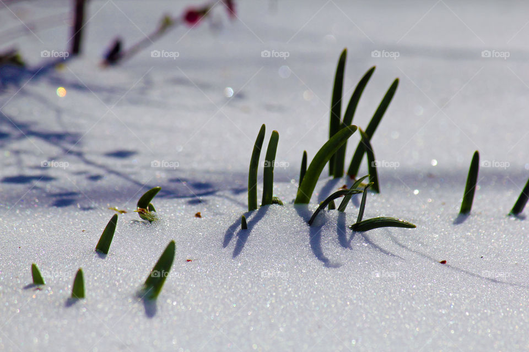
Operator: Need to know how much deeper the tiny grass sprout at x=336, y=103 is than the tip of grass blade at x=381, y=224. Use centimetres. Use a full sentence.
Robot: Relative to the tip of grass blade at x=381, y=224, the tiny grass sprout at x=336, y=103 is further back by 7.9 centimeters.
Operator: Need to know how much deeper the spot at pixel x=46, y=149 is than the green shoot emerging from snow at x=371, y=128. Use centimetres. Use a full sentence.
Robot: Relative to the green shoot emerging from snow at x=371, y=128, the spot at pixel x=46, y=149 is further back by 9.5 centimeters.
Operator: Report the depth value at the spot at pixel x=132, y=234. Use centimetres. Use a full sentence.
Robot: The distance between the lens and the spot at pixel x=132, y=234 is 42.9 centimeters.
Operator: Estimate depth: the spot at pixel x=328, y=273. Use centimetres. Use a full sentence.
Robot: In camera coordinates, the spot at pixel x=328, y=273 has a depth of 39.2 centimeters.
